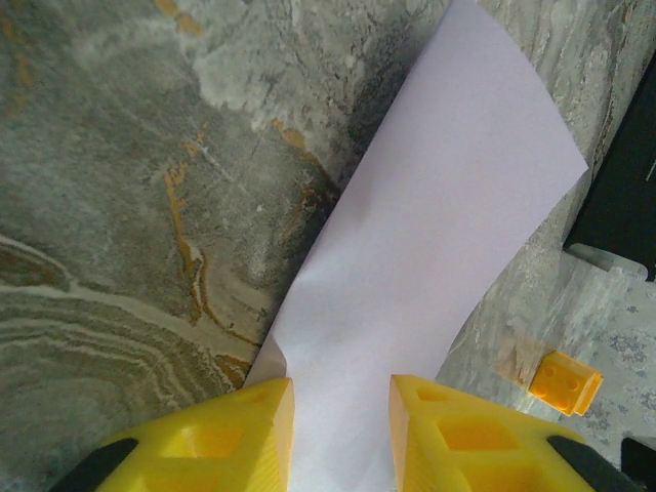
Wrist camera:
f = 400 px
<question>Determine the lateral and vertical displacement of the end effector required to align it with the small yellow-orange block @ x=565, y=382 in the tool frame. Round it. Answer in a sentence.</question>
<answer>Move the gripper 17cm to the right and 15cm down.</answer>
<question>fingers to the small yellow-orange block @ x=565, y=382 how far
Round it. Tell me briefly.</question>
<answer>Looks like 27cm.</answer>
